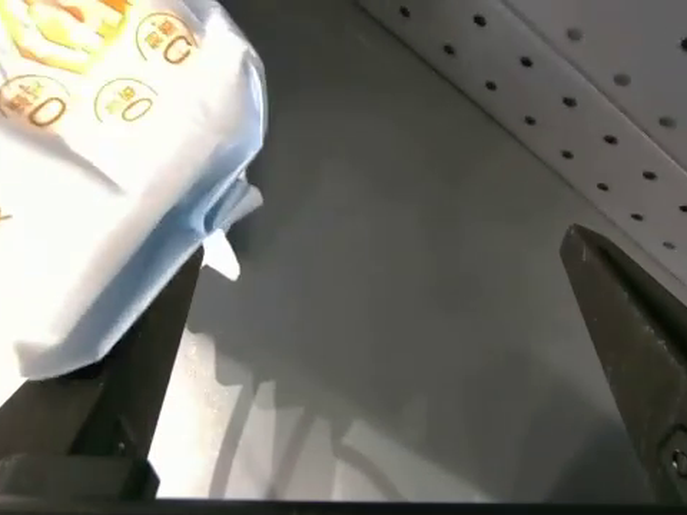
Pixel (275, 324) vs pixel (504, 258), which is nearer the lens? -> Pixel (275, 324).
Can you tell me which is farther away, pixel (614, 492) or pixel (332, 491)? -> Pixel (614, 492).
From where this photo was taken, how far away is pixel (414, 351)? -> 20.2 cm.
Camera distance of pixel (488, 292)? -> 21.4 cm.
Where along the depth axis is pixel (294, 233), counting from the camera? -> 19.0 cm.
